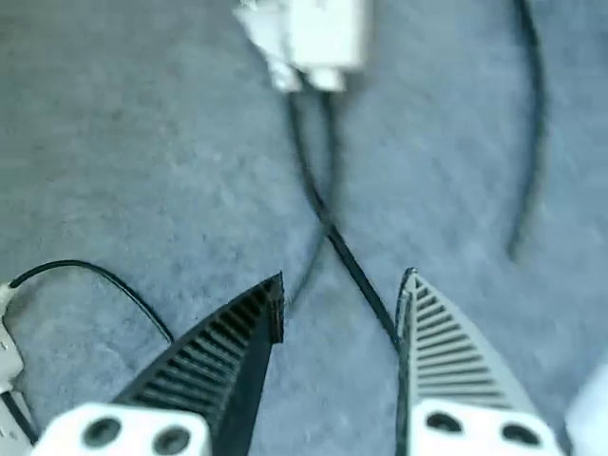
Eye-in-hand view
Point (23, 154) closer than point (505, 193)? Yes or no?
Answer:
no
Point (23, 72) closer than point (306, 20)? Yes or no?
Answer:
no
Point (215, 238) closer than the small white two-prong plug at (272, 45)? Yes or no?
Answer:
no
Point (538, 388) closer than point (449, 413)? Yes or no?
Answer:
no
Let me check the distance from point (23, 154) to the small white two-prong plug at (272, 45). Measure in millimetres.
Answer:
approx. 175 millimeters
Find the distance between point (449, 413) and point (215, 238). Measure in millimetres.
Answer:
approx. 157 millimeters
